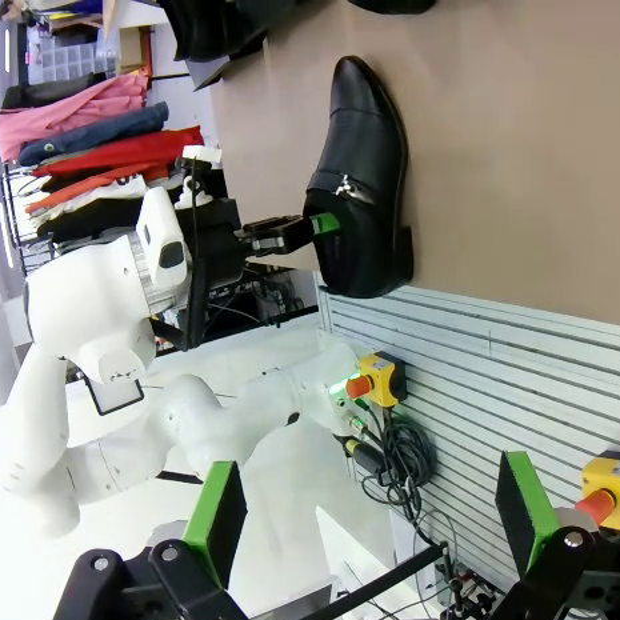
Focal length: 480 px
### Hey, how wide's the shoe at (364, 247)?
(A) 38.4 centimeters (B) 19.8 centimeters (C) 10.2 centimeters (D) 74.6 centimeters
C

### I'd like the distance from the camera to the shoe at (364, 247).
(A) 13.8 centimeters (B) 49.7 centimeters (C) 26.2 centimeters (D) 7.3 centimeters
B

